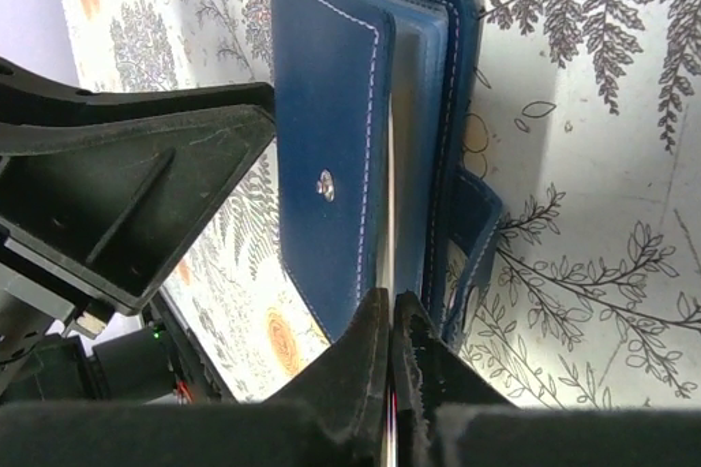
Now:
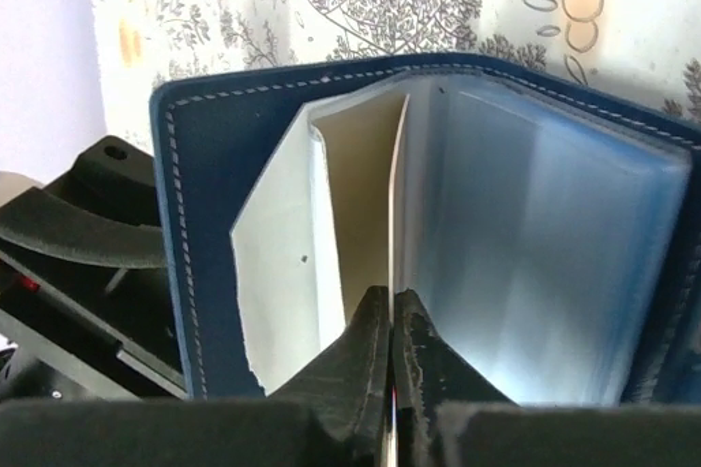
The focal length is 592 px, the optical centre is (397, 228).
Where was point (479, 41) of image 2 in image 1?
out of view
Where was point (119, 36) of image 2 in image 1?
out of view
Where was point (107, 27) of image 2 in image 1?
out of view
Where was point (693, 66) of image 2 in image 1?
out of view
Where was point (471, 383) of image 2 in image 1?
on the gripper
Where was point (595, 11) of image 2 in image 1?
out of view
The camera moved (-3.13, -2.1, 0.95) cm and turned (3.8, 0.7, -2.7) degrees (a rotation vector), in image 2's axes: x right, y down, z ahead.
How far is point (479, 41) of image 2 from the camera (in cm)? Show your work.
Match in image 1: out of view, so can't triangulate
Estimated depth ≈ 15.7 cm
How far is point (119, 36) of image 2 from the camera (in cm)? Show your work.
Match in image 1: out of view, so can't triangulate
Estimated depth ≈ 48.3 cm
